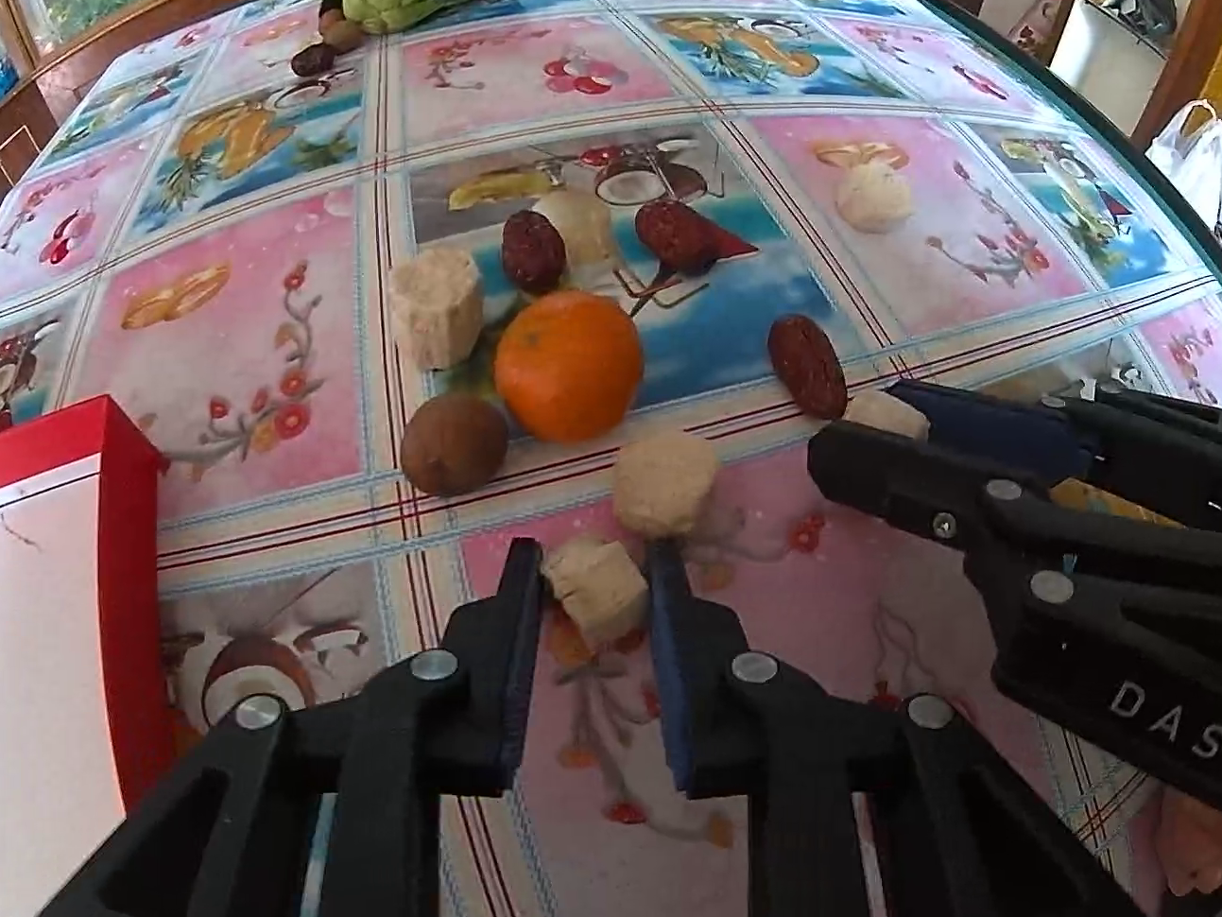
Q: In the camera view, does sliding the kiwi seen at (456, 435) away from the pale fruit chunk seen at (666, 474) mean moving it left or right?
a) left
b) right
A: a
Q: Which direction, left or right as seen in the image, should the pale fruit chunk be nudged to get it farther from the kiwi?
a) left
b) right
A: b
